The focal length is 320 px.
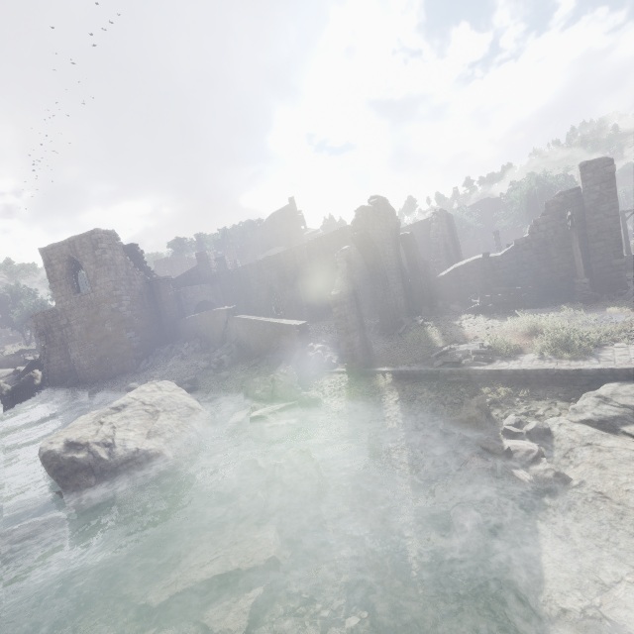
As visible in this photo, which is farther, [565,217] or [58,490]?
[565,217]

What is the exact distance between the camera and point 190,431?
1328 cm

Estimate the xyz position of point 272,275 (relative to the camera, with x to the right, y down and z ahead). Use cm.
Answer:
(-431, -402, 3100)

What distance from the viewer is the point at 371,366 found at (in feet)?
47.4

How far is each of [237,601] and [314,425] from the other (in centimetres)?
595

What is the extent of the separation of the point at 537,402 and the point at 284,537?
25.7 ft

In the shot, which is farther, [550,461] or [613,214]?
[613,214]

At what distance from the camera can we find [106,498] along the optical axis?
10.1 m

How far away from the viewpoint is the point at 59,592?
8289mm

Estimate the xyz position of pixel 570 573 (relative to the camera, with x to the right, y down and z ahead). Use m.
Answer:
(4.23, 4.28, 5.30)

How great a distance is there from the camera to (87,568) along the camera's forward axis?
29.2ft

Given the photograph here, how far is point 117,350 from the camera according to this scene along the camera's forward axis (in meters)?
25.1

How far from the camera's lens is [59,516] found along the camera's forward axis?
31.5 feet

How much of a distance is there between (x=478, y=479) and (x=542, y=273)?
16141 millimetres

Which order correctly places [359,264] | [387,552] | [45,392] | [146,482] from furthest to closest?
[45,392] → [359,264] → [146,482] → [387,552]

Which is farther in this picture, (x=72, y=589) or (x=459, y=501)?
(x=72, y=589)

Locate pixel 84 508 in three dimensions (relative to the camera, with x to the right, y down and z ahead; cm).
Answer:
(-727, 599, 991)

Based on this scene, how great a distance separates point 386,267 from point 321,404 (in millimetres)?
8737

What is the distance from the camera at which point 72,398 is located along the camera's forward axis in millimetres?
23734

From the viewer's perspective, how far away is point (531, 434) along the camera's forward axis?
800cm

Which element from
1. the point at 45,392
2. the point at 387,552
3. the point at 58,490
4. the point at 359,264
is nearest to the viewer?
the point at 387,552

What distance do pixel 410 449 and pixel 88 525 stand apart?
10317 mm

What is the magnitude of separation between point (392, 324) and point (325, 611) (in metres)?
13.0
